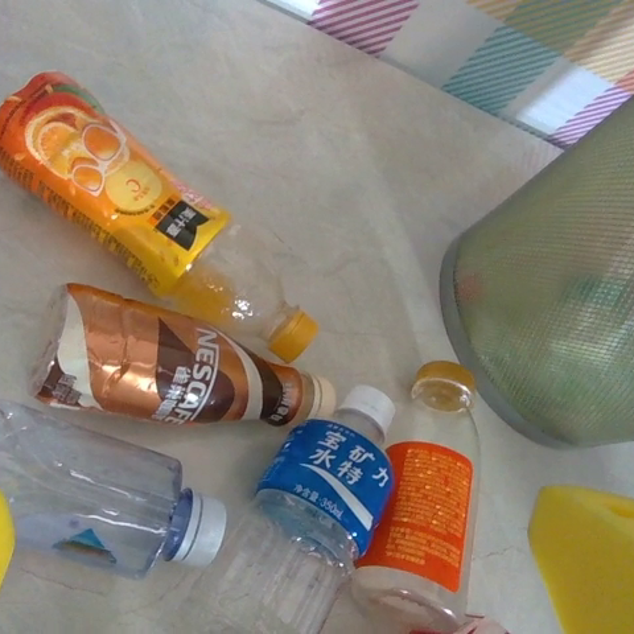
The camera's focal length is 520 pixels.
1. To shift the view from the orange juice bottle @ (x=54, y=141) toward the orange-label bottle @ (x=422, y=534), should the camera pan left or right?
right
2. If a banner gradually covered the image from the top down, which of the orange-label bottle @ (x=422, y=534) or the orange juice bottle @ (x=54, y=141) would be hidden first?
the orange juice bottle
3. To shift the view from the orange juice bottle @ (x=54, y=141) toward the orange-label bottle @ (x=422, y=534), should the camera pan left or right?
right
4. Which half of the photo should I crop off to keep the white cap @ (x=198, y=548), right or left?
right
